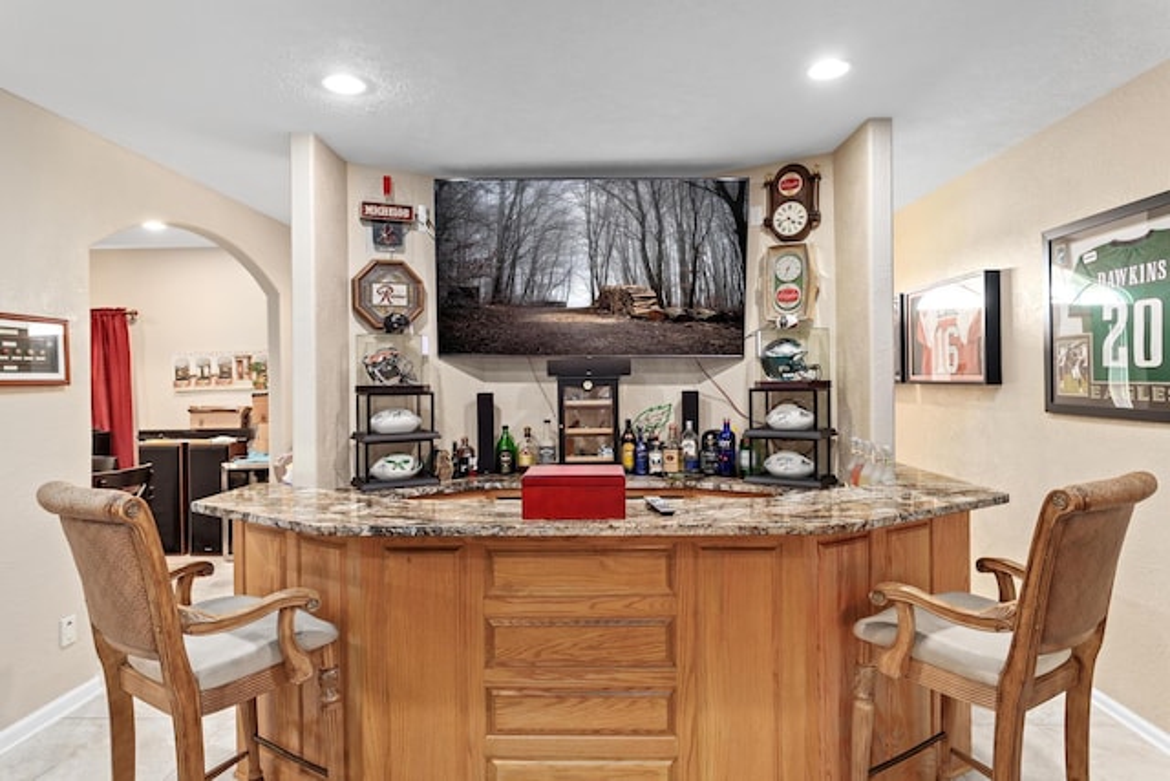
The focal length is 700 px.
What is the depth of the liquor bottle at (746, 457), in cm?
389.6
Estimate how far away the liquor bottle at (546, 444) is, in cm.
425.0
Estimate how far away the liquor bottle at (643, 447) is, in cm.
403.9
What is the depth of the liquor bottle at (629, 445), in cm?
408.4
